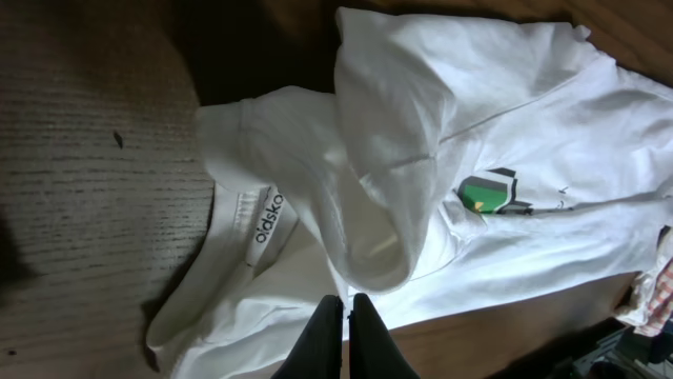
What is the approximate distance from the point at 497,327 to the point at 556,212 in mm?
153

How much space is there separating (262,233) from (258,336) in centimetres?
6.5

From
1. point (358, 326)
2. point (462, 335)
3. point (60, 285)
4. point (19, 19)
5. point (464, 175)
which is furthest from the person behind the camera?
point (462, 335)

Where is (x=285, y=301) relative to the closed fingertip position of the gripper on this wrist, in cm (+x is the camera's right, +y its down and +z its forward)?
(-2.8, 2.6, 8.8)

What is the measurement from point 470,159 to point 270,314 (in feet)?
0.48

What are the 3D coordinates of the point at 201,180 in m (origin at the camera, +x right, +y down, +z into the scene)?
(-0.066, -0.005, 0.164)

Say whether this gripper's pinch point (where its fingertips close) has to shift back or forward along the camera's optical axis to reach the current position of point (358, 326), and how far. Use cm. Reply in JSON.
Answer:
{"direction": "back", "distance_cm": 2.2}

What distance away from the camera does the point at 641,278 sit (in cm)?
54.6

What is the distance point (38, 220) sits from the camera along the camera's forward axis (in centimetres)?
14.0

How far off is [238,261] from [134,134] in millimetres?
84

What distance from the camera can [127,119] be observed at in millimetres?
140

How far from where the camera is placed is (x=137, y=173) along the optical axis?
149 mm

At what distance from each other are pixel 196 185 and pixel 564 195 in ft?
1.08

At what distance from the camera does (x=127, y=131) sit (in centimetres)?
14.1

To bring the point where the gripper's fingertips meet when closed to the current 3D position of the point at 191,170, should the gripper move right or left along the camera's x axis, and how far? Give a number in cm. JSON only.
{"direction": "left", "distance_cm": 6.8}

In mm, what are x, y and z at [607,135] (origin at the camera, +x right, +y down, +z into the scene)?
(220, -45, 277)

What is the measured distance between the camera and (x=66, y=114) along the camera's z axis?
130mm

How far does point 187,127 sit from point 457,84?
0.14 meters

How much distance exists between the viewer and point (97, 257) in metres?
0.16

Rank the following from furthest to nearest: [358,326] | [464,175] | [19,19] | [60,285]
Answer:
[464,175] → [60,285] → [19,19] → [358,326]

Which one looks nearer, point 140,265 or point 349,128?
point 349,128

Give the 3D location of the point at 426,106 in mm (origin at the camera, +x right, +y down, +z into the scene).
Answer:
(34, -32, 132)

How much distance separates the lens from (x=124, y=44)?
0.423 ft

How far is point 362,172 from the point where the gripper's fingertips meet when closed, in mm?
46

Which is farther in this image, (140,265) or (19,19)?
(140,265)

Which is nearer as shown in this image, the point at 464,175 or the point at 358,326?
the point at 358,326

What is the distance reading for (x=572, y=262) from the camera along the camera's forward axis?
0.39 metres
